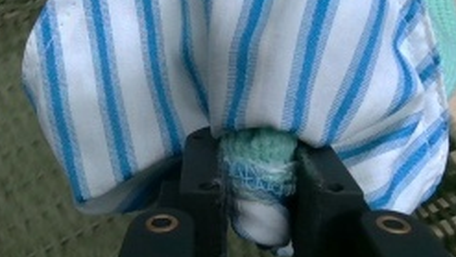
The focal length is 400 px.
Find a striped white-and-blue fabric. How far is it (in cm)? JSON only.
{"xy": [229, 21], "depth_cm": 8.5}
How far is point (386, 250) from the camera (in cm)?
6.4
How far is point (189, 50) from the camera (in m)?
0.096
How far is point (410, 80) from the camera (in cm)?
9.0
